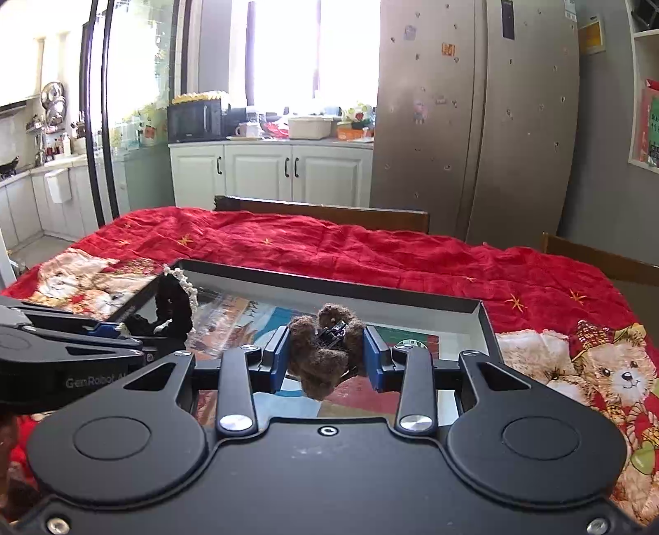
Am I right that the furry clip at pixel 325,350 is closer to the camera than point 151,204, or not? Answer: Yes.
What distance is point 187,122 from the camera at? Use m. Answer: 1.70
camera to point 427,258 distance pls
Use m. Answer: 0.41
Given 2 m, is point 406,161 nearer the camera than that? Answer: Yes.
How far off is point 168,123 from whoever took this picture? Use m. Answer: 1.73
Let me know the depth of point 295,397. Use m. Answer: 0.20
